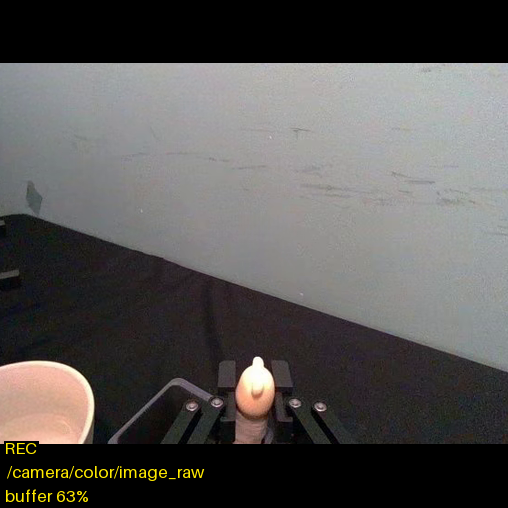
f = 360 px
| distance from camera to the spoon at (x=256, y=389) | 139 mm |
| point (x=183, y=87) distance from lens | 446 mm |
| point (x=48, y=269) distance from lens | 563 mm |
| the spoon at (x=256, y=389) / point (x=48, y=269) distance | 540 mm |
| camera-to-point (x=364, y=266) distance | 421 mm |
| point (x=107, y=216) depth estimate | 636 mm |
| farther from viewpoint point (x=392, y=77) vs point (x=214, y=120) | point (x=214, y=120) |
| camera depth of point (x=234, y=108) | 423 mm |
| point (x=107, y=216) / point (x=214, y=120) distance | 304 mm |
